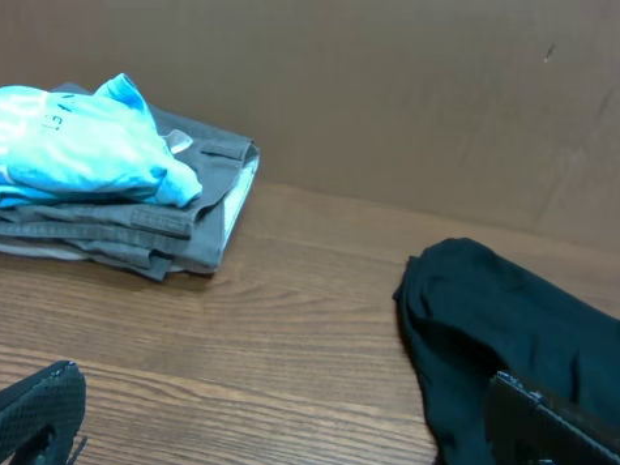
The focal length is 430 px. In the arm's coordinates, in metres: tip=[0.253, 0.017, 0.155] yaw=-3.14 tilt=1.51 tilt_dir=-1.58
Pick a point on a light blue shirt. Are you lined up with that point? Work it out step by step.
Light blue shirt: at (52, 137)
Where the gripper would land, going straight down: below the image
Gap right in the image ≈ -0.186 m
Gap up in the image ≈ 0.272 m
Image right, in the arm's axes = (cos(yaw), sin(yaw)) = (cos(-3.14), sin(-3.14)) = (-1.000, -0.002)
Image up, in the arm's axes = (-sin(yaw), cos(yaw)) = (0.002, -1.000)
Move = gap right × image right + gap up × image up = -0.186 × (-1.000, -0.002) + 0.272 × (0.002, -1.000) = (0.187, -0.272) m
New position = tip + move = (0.253, 0.017) + (0.187, -0.272) = (0.440, -0.255) m
Distance to move = √(0.187² + (-0.272)²) = 0.330 m
Lined up (within 0.02 m)? 0.330 ≥ 0.02, so no
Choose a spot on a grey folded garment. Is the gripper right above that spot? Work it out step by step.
Grey folded garment: at (205, 200)
Where the gripper would land, going straight down: below the image
Gap right in the image ≈ -0.057 m
Gap up in the image ≈ 0.271 m
Image right, in the arm's axes = (cos(yaw), sin(yaw)) = (cos(-3.14), sin(-3.14)) = (-1.000, -0.002)
Image up, in the arm's axes = (-sin(yaw), cos(yaw)) = (0.002, -1.000)
Move = gap right × image right + gap up × image up = -0.057 × (-1.000, -0.002) + 0.271 × (0.002, -1.000) = (0.058, -0.271) m
New position = tip + move = (0.253, 0.017) + (0.058, -0.271) = (0.311, -0.254) m
Distance to move = √(0.058² + (-0.271)²) = 0.277 m
Lined up (within 0.02 m)? 0.277 ≥ 0.02, so no
